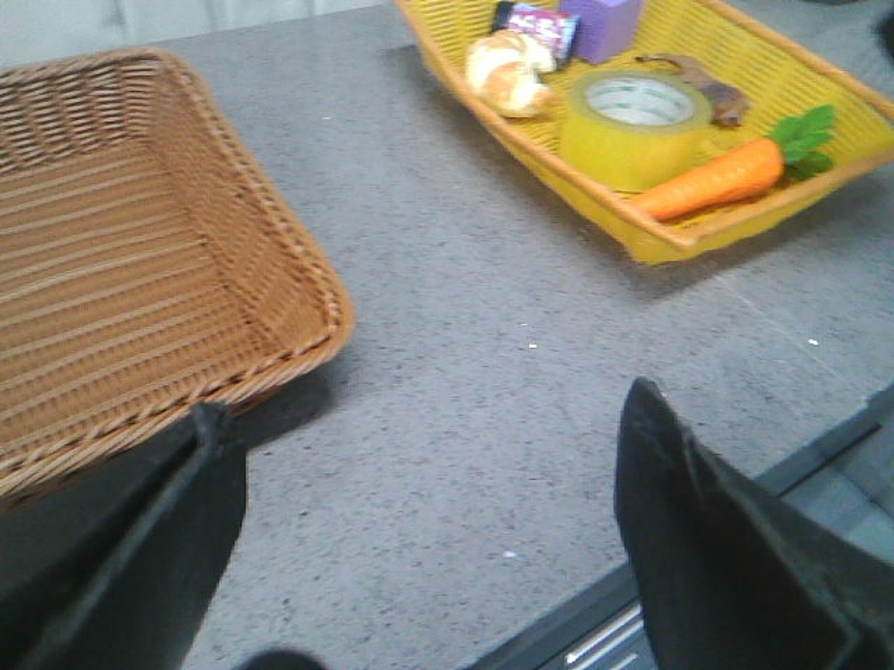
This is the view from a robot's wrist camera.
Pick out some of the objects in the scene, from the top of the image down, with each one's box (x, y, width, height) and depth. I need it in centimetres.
yellow plastic basket: [397, 0, 497, 264]; 59.6 cm
beige bread roll: [467, 29, 89, 88]; 57.0 cm
brown wicker basket: [0, 49, 353, 458]; 43.0 cm
brown toy: [637, 53, 113, 74]; 59.5 cm
yellow tape roll: [559, 70, 153, 121]; 50.0 cm
orange toy carrot: [630, 105, 205, 116]; 50.2 cm

